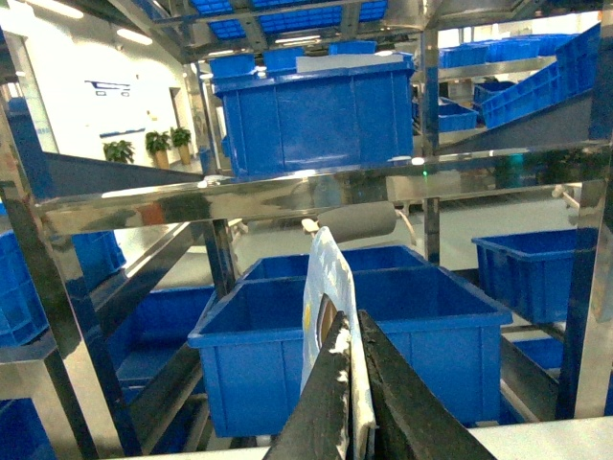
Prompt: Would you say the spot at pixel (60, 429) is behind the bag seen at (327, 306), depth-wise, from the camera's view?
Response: yes

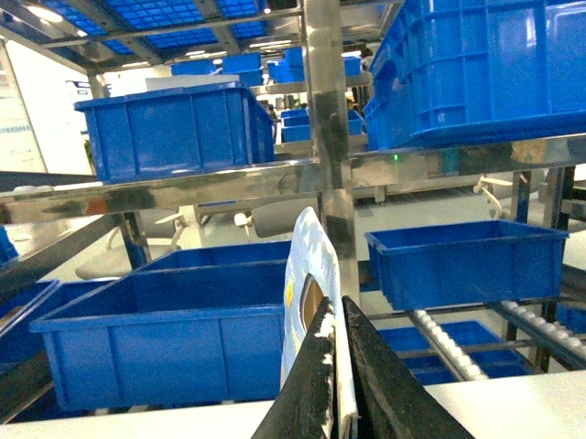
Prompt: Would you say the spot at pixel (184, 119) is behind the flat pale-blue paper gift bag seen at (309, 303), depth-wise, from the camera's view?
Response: yes

